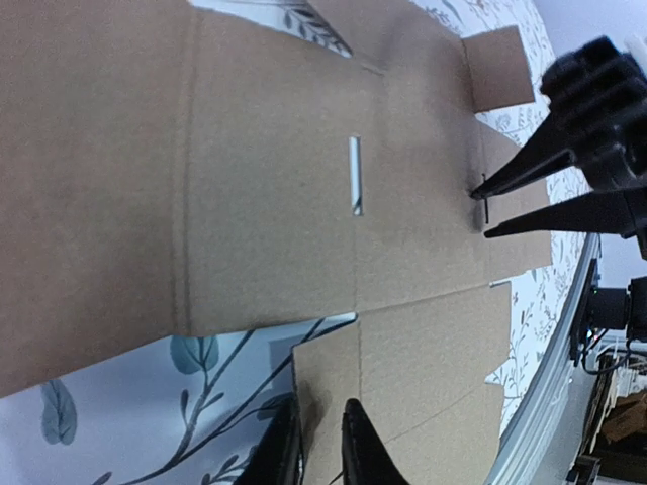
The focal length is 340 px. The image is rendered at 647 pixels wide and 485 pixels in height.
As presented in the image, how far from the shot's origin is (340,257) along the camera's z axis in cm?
11.8

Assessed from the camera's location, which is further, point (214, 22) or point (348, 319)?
point (348, 319)

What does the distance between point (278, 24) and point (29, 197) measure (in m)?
0.097

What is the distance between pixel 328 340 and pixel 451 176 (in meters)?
0.105

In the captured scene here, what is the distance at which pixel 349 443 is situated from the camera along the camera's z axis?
71 mm

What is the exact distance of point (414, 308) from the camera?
5.63 inches

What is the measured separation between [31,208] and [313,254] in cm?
8.4

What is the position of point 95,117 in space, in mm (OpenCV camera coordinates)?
(-58, -31, 73)

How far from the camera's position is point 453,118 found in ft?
0.564

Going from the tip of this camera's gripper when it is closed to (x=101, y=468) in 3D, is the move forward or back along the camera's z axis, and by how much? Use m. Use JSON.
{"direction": "back", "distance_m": 0.026}

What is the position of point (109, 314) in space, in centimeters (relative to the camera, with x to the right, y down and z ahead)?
(-5.3, 2.0, 7.4)

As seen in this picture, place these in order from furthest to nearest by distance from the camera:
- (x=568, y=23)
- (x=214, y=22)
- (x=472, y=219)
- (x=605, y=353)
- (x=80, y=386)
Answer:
(x=605, y=353), (x=568, y=23), (x=472, y=219), (x=214, y=22), (x=80, y=386)

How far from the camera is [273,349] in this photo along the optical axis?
0.103 meters

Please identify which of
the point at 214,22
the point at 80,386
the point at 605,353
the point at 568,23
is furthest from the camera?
the point at 605,353

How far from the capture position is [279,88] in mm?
104

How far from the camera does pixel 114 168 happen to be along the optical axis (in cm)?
7.6

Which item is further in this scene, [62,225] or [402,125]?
[402,125]

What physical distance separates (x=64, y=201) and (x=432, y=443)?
0.629 ft

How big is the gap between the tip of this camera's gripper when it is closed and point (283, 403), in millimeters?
17

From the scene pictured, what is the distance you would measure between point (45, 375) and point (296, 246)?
8.2cm

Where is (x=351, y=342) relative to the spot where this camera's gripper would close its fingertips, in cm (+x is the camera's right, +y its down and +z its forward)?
(1.1, -1.4, 3.0)

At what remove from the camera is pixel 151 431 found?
0.254 feet

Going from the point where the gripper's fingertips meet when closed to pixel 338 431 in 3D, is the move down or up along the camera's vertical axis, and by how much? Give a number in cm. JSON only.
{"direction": "down", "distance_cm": 2.2}

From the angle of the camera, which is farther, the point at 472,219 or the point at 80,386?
the point at 472,219

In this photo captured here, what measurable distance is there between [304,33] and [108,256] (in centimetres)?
10.1

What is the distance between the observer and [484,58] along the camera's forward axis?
182 mm

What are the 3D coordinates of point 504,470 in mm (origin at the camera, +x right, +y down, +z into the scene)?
(166, 210, 231)
